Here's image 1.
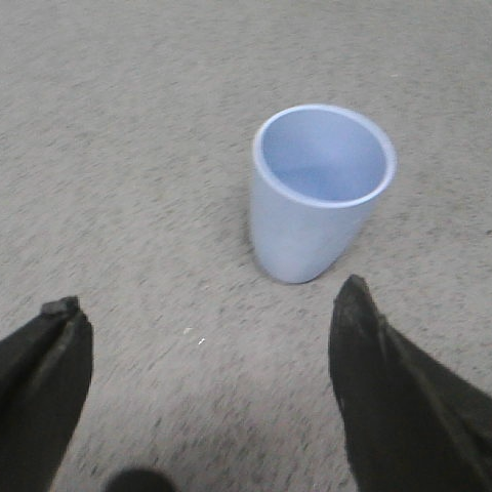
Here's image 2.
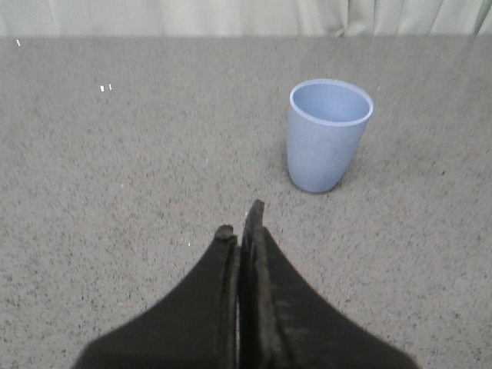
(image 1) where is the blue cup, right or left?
Right.
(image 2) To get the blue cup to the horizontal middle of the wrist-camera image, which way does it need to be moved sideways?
Left.
